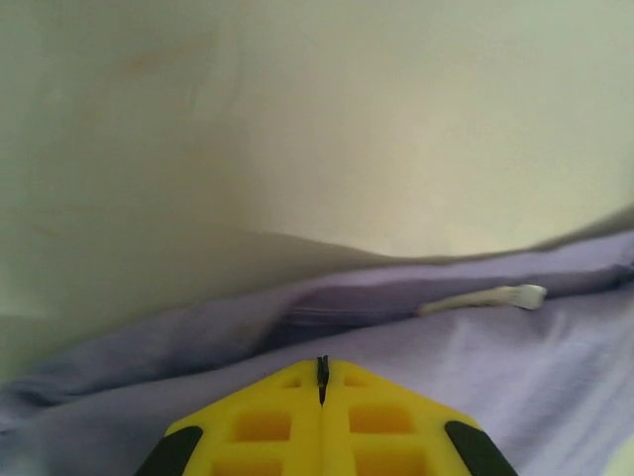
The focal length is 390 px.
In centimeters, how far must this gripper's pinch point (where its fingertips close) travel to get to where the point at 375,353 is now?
2.8

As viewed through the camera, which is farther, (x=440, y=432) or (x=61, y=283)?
(x=61, y=283)

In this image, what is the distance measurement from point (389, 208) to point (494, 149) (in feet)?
0.13

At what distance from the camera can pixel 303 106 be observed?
91mm

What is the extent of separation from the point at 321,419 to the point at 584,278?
14.9cm

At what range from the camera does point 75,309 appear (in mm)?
90

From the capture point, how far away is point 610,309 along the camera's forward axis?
164 millimetres

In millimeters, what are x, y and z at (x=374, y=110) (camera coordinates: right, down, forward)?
(14, -32, 98)

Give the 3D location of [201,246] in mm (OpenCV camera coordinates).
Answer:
(-28, 2, 95)

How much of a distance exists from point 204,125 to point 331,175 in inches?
1.32

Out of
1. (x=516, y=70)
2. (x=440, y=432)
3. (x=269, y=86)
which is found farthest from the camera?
(x=516, y=70)

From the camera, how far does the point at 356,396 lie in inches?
2.87

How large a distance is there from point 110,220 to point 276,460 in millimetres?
60

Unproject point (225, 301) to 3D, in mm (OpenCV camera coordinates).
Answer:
(-25, 17, 104)

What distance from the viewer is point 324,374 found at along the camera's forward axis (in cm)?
8.3

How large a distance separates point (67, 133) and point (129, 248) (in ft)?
0.09

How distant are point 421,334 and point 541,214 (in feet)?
0.21

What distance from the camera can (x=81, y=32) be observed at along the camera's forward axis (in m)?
0.07

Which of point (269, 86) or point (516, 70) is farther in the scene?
point (516, 70)

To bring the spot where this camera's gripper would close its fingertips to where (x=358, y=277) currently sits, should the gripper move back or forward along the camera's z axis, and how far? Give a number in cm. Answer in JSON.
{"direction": "forward", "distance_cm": 2.4}

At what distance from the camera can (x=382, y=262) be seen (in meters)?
0.12

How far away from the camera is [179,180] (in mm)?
87

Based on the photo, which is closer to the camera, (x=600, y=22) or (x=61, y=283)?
(x=61, y=283)

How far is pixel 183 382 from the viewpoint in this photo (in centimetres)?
10.3

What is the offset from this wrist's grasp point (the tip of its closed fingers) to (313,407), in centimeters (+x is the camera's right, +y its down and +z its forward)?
(-0.2, -0.5, -2.4)

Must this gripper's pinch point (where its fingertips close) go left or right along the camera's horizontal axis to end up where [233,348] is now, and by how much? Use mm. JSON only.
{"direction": "left", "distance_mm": 25}

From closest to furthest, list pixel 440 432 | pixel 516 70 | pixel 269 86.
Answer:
pixel 440 432, pixel 269 86, pixel 516 70
